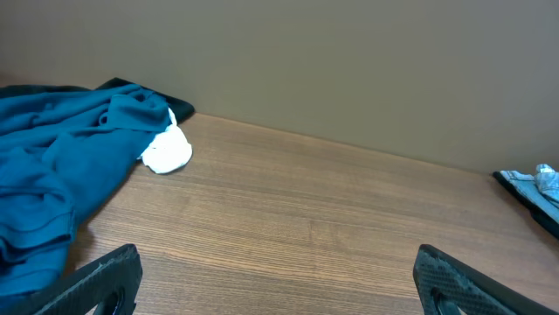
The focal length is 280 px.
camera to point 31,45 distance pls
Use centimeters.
53.8 cm
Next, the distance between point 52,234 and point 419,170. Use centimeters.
62.7 cm
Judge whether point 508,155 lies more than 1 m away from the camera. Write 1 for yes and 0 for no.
0
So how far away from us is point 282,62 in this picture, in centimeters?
55.0 cm
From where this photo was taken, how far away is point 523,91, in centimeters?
57.2 cm
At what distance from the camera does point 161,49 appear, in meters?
0.540 m
